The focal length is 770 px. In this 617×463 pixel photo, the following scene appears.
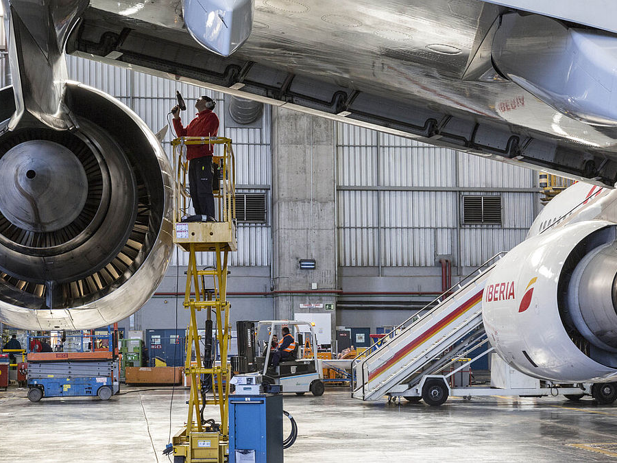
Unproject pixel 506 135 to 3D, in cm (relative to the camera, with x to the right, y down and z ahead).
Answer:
(175, -85, 681)

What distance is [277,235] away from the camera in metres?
30.7

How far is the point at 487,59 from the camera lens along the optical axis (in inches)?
153

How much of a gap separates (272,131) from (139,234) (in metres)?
26.6

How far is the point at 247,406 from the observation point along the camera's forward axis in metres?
10.8

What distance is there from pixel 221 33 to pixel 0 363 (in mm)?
28214

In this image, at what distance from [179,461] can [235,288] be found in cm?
2034

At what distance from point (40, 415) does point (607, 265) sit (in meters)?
16.3

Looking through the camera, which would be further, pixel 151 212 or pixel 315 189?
pixel 315 189

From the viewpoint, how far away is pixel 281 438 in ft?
36.4

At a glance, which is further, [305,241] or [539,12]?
[305,241]

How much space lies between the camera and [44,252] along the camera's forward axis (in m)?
5.28

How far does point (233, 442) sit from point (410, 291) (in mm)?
21861

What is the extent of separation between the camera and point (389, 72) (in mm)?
5472

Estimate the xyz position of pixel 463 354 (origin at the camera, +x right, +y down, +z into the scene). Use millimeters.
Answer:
(4319, 3448, 21477)

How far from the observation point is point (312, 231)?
30.6 meters

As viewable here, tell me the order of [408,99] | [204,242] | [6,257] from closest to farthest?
1. [6,257]
2. [408,99]
3. [204,242]

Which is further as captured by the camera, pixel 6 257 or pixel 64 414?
pixel 64 414

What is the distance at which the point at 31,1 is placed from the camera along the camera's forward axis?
3585 millimetres

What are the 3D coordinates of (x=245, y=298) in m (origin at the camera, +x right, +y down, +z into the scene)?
(-2.58, 2.73, 31.53)

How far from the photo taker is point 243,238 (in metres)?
31.8

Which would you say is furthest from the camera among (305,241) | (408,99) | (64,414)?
(305,241)

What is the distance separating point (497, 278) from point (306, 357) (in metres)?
19.4
